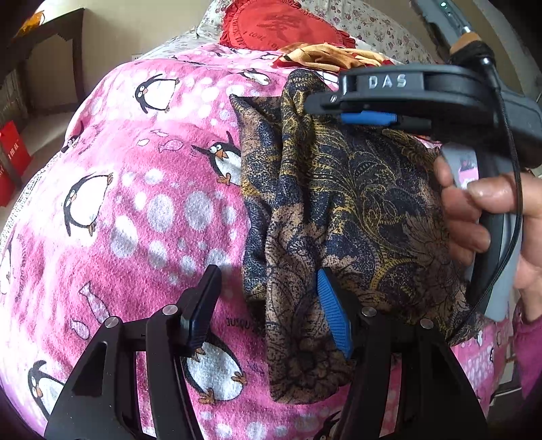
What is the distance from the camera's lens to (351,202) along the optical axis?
0.452 ft

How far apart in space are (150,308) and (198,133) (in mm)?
133

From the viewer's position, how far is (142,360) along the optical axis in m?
0.076

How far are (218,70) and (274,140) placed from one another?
14.2cm

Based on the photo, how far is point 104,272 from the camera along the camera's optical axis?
0.085 m

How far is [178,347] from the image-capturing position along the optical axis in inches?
2.43

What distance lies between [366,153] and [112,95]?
0.924ft

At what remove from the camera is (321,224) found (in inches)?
4.93

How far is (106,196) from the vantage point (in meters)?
0.102

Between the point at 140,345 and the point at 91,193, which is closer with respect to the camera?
the point at 140,345

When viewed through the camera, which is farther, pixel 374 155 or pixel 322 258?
pixel 374 155

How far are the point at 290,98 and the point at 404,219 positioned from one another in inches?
5.95

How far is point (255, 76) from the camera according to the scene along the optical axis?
0.651 ft

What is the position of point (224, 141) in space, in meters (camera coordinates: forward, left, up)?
(0.161, 0.036, 0.066)

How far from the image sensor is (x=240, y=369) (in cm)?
9.4

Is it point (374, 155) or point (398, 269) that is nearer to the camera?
point (398, 269)

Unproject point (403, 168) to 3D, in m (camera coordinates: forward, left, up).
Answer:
(0.185, -0.146, 0.058)

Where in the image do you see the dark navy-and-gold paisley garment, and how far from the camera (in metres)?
(339, 216), 0.131 metres
